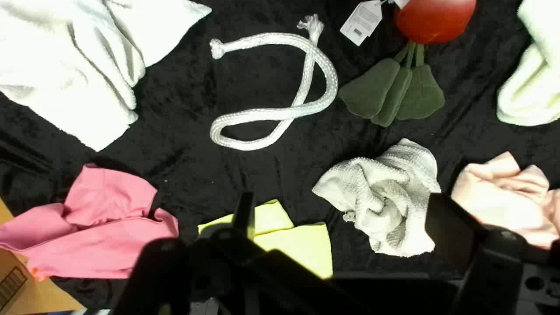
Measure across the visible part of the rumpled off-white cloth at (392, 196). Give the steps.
Actual size: about 14.9 cm
Edge pixels: (360, 230), (433, 155)
Size in pixels = sqrt((433 - 360)^2 + (230 - 155)^2) = 105 px
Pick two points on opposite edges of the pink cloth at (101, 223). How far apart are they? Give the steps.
Actual size: about 24.0 cm
Edge pixels: (33, 273), (153, 187)
Size in pixels = sqrt((153 - 33)^2 + (273 - 187)^2) = 148 px
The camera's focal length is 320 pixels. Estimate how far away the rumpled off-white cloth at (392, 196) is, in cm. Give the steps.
Distance from the camera = focal length * actual size / size in pixels = 320 * 14.9 / 105 = 45.4 cm
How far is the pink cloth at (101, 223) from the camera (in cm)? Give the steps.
Distance from the camera = focal length * actual size / size in pixels = 320 * 24.0 / 148 = 51.9 cm
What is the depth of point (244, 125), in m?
0.469
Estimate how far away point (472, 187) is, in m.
0.477
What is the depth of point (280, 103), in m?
0.449
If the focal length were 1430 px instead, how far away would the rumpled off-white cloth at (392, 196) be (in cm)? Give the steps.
Distance from the camera = focal length * actual size / size in pixels = 1430 * 14.9 / 105 = 202.9 cm
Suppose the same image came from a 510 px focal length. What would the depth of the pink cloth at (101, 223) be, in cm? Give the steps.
Distance from the camera = focal length * actual size / size in pixels = 510 * 24.0 / 148 = 82.7 cm
